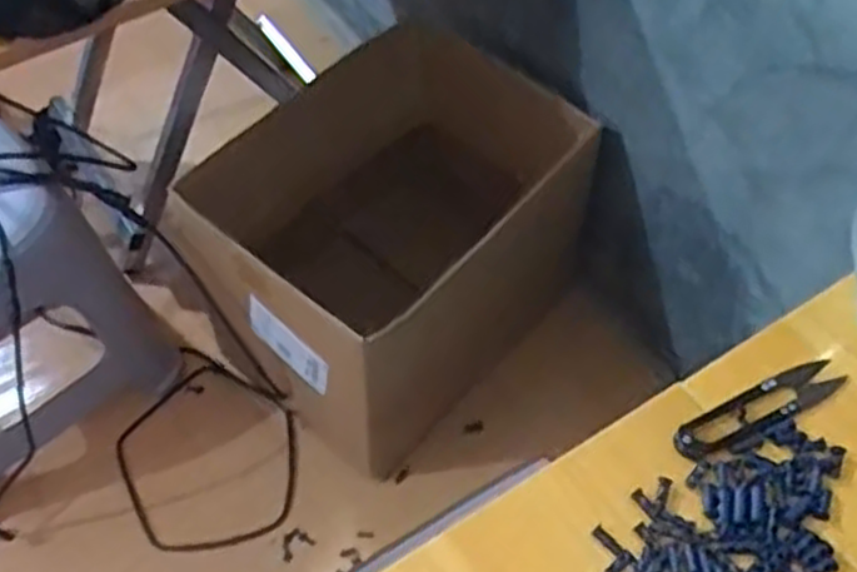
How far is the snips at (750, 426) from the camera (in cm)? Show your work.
Edge pixels: (675, 449), (830, 364)
Physical size ≈ 9.0 cm
Apparent size = √((830 - 675)² + (449 - 364)²) = 177 px
Focal length ≈ 930 px
Depth = focal length × physical size / apparent size = 930 × 9.0 / 177 = 47.3 cm
